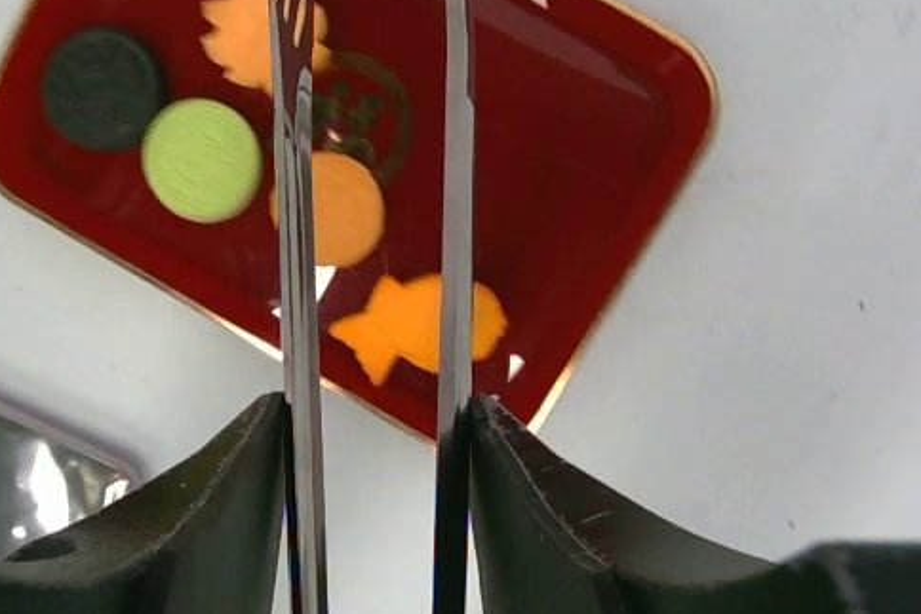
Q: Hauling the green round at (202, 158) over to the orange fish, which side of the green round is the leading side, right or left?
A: right
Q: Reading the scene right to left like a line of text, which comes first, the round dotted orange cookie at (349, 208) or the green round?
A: the round dotted orange cookie
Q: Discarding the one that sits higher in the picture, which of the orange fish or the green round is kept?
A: the orange fish
